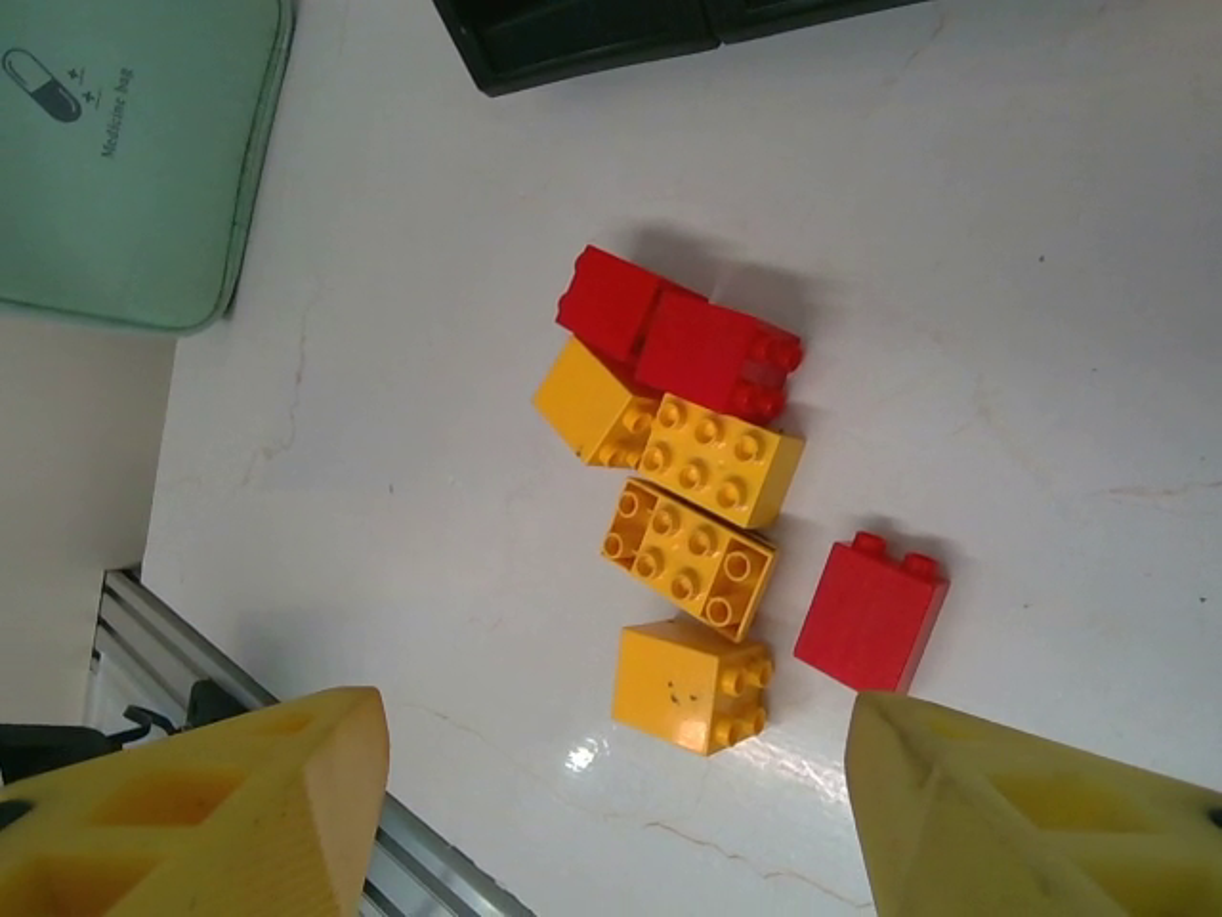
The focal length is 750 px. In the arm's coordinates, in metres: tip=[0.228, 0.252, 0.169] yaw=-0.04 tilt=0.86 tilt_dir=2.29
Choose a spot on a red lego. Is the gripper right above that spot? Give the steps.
Red lego: at (871, 616)
Spot straight below the gripper: (955, 624)
Gap right in the image ≈ -0.019 m
Gap up in the image ≈ 0.003 m
Image right, in the arm's axes = (cos(yaw), sin(yaw)) = (cos(-0.04), sin(-0.04)) = (0.999, -0.040)
Image up, in the arm's axes = (-sin(yaw), cos(yaw)) = (0.040, 0.999)
Move = gap right · image right + gap up · image up = -0.019 · (0.999, -0.040) + 0.003 · (0.040, 0.999) = (-0.019, 0.004) m
New position = tip + move = (0.228, 0.252) + (-0.019, 0.004) = (0.209, 0.256) m
Distance to move = √((-0.019)² + 0.004²) = 0.019 m
Lined up (within 0.02 m)? 0.019 < 0.02, so yes
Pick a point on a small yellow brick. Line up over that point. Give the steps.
Small yellow brick: at (722, 463)
Spot straight below the gripper: (955, 624)
Gap right in the image ≈ -0.065 m
Gap up in the image ≈ 0.049 m
Image right, in the arm's axes = (cos(yaw), sin(yaw)) = (cos(-0.04), sin(-0.04)) = (0.999, -0.040)
Image up, in the arm's axes = (-sin(yaw), cos(yaw)) = (0.040, 0.999)
Move = gap right · image right + gap up · image up = -0.065 · (0.999, -0.040) + 0.049 · (0.040, 0.999) = (-0.063, 0.052) m
New position = tip + move = (0.228, 0.252) + (-0.063, 0.052) = (0.165, 0.304) m
Distance to move = √((-0.063)² + 0.052²) = 0.082 m
Lined up already (within 0.02 m)? 0.082 ≥ 0.02, so no
